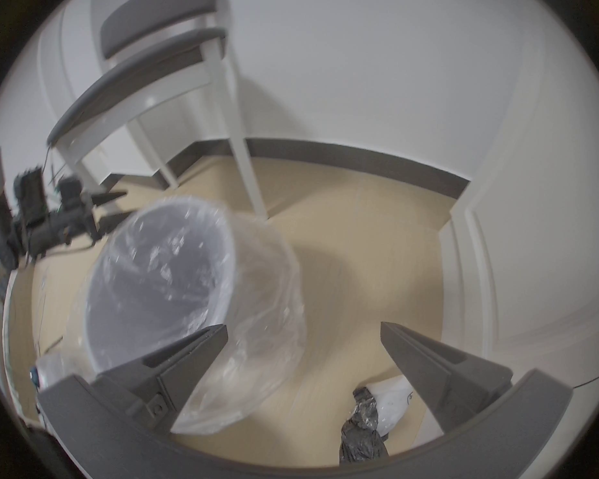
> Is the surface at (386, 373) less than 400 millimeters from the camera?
Yes.
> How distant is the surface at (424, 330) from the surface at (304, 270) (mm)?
299 millimeters.
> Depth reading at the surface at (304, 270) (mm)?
378 millimeters.
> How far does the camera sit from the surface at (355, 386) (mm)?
235 millimeters.
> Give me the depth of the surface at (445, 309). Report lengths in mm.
279 millimeters.
